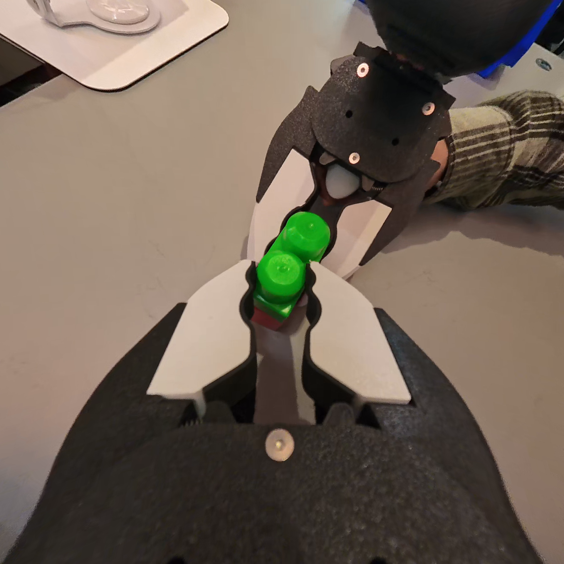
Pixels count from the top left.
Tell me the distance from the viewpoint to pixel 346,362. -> 7.2 centimeters
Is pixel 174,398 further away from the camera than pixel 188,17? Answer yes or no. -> no
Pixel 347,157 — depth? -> 13.9 centimeters
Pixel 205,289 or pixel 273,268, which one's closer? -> pixel 205,289
